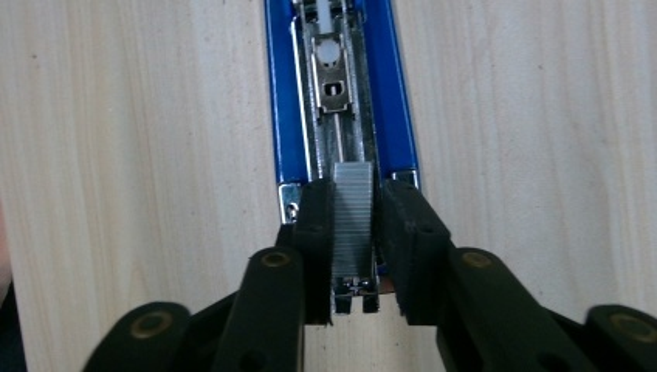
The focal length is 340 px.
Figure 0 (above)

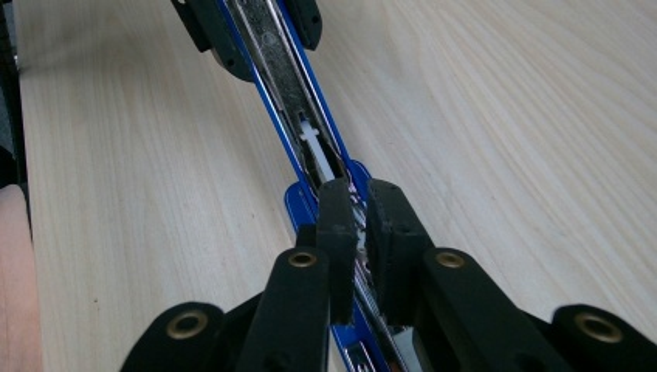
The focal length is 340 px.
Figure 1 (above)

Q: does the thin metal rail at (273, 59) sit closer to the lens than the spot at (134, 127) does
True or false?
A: true
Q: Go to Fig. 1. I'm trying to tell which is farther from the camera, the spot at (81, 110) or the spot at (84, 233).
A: the spot at (81, 110)
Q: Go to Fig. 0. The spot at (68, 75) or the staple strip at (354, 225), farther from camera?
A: the spot at (68, 75)
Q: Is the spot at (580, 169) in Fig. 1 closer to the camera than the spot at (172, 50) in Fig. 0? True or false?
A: false
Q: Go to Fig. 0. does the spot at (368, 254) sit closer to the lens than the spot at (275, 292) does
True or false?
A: false
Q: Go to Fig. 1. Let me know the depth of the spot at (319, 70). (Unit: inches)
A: 9 in
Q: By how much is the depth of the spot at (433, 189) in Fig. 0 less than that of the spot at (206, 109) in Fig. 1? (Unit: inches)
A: 3 in
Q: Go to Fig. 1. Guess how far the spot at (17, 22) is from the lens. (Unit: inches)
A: 10 in
